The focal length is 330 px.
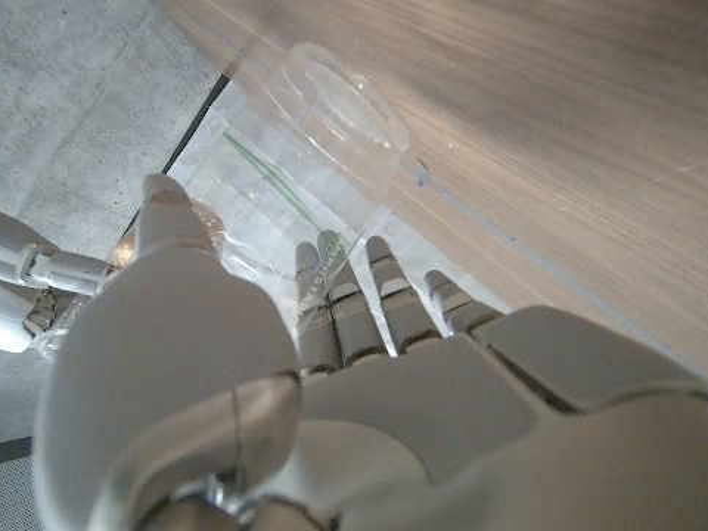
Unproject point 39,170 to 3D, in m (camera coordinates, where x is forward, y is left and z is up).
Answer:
(0.738, 0.800, 0.223)

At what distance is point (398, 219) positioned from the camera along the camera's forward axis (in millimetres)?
650

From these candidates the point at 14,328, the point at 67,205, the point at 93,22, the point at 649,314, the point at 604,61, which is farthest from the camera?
the point at 67,205

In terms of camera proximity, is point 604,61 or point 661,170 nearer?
point 604,61

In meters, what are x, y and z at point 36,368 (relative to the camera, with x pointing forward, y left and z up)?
(1.032, 1.148, -0.341)

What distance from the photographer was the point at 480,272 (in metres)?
0.521

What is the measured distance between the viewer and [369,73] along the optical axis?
10.40 inches

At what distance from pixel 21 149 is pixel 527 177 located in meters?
1.037

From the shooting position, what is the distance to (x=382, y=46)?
0.222 meters

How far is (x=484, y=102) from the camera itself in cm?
19.6

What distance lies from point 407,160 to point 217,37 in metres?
0.451

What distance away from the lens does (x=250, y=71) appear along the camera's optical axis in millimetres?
582

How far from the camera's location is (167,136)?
0.937 m

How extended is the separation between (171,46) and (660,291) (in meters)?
1.049

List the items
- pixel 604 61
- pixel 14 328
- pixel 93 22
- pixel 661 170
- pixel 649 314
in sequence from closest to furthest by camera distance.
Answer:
pixel 604 61 → pixel 661 170 → pixel 14 328 → pixel 649 314 → pixel 93 22

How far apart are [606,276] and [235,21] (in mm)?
467

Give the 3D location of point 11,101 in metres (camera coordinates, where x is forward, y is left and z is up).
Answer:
(0.636, 0.757, 0.335)

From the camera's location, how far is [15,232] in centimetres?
14.9

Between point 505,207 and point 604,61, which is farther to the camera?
point 505,207

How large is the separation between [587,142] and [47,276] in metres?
0.273

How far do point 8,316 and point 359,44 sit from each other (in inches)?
11.15

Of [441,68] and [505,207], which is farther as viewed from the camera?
[505,207]

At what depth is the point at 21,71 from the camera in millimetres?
626
